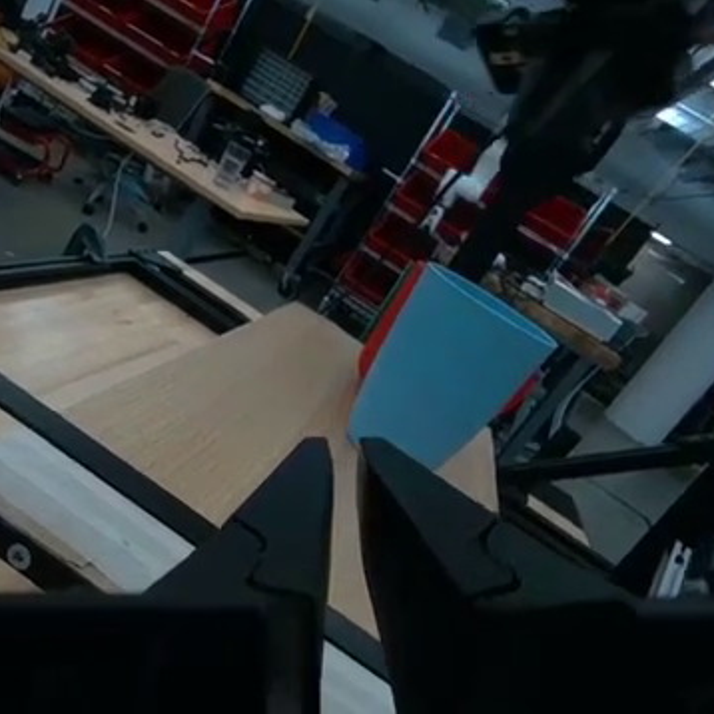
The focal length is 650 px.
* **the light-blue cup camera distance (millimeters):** 319
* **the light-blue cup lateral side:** right
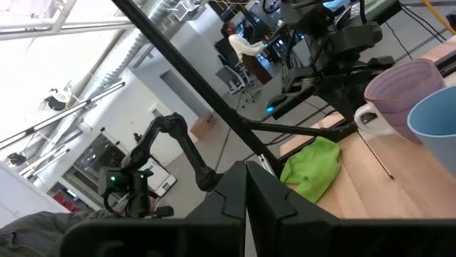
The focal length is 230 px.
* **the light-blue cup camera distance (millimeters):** 253
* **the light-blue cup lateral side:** right
